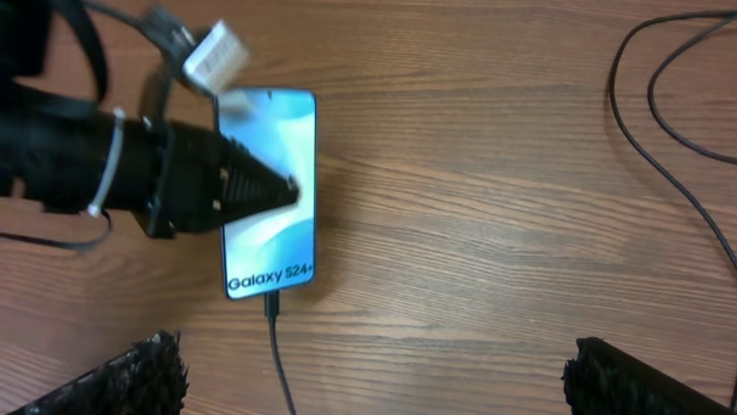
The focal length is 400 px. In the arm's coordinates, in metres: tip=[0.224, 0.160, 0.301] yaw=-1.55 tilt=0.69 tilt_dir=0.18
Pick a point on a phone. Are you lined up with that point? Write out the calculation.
Phone: pixel (282, 237)
Going straight down, the gripper lands at: (426, 322)
Offset right in the image ≈ -0.113 m
Offset up in the image ≈ 0.068 m
Image right, in the arm's axes = (cos(yaw), sin(yaw)) = (cos(-1.55), sin(-1.55)) = (0.021, -1.000)
Image up, in the arm's axes = (-sin(yaw), cos(yaw)) = (1.000, 0.021)
Move = offset right × image right + offset up × image up = -0.113 × (0.021, -1.000) + 0.068 × (1.000, 0.021) = (0.066, 0.114) m
New position = tip + move = (0.224, 0.160) + (0.066, 0.114) = (0.290, 0.274) m
Distance to move = √(0.066² + 0.114²) = 0.132 m
Lined up (within 0.02 m)? 0.132 ≥ 0.02, so no
